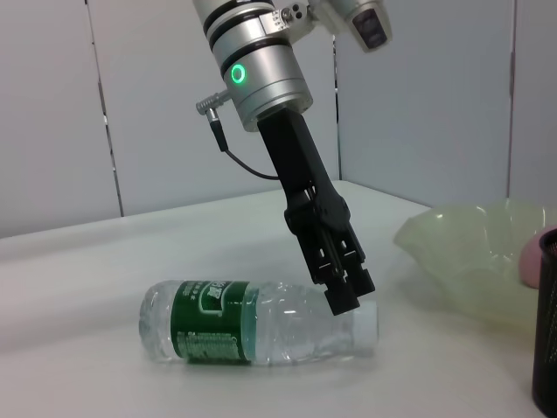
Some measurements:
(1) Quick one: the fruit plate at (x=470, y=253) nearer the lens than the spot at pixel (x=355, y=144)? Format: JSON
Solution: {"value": true}
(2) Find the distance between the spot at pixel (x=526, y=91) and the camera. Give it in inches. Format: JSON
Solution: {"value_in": 22.9}
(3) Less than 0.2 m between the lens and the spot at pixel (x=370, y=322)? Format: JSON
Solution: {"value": false}
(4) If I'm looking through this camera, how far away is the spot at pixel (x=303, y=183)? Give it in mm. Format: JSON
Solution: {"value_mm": 351}
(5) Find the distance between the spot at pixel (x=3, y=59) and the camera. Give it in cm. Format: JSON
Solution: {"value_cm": 75.4}
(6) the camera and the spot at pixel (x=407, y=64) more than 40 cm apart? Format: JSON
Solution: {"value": true}
